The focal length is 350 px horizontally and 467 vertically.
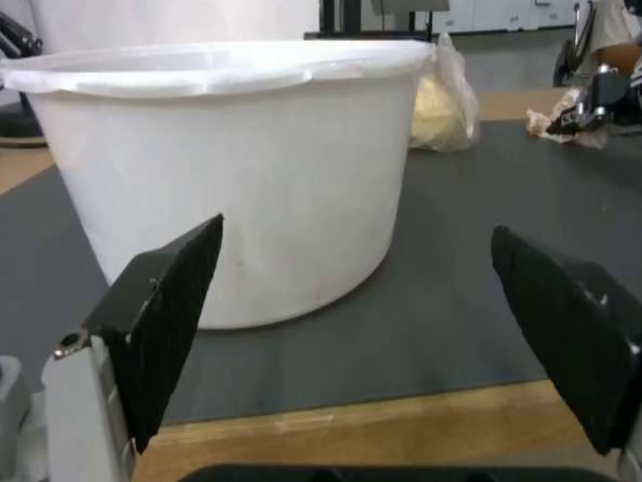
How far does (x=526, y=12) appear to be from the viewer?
258.2 centimetres

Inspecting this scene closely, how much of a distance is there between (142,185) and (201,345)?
0.202ft

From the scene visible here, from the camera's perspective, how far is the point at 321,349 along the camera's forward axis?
0.521 feet

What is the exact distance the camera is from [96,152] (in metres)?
0.129

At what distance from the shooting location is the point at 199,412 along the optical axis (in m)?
0.135

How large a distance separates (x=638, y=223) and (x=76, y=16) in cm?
86.7

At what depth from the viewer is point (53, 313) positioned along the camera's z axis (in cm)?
17.2

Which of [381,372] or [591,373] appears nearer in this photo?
[591,373]

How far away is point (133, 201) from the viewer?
134mm

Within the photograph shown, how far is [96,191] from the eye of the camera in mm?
141

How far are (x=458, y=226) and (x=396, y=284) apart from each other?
0.076 m

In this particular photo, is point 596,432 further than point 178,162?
No

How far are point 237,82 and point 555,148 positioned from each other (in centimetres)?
38.5

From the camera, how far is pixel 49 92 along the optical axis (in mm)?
119

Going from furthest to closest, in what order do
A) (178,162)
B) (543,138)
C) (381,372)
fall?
1. (543,138)
2. (381,372)
3. (178,162)

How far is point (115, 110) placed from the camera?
0.117 meters

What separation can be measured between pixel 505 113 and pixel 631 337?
526mm

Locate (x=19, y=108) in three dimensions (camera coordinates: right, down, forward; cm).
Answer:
(-43.6, -14.4, 51.1)

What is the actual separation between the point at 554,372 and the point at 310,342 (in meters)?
0.098

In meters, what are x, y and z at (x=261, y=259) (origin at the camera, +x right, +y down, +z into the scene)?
(-0.025, 0.006, 0.149)

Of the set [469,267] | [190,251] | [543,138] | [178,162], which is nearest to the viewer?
[190,251]

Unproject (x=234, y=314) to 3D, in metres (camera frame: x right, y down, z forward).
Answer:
(-0.039, 0.025, 0.161)

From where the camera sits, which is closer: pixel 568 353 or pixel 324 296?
pixel 568 353
